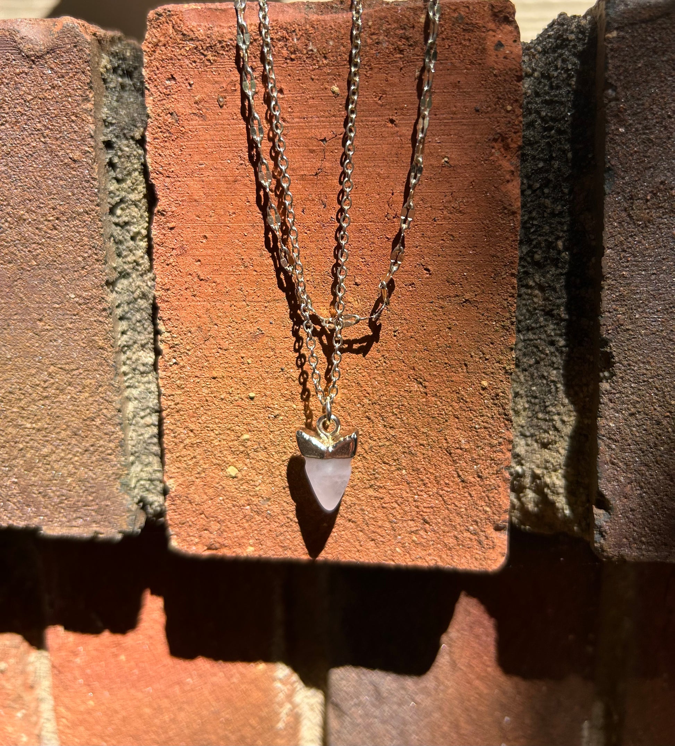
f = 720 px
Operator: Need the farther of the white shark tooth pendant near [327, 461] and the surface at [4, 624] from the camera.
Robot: the surface at [4, 624]
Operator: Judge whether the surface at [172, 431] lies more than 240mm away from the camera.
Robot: nope
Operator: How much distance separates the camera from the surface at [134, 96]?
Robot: 12cm
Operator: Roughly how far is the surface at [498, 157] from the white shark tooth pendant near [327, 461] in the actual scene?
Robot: 6cm
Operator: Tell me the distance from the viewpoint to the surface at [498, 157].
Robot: 11cm
